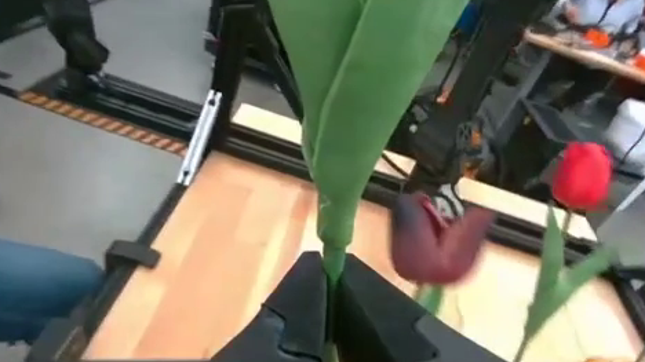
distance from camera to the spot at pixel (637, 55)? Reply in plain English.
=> About 296 cm from the camera.
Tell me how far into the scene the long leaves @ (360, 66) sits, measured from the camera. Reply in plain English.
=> The long leaves @ (360, 66) sits about 7 cm away.
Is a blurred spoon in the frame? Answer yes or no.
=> no
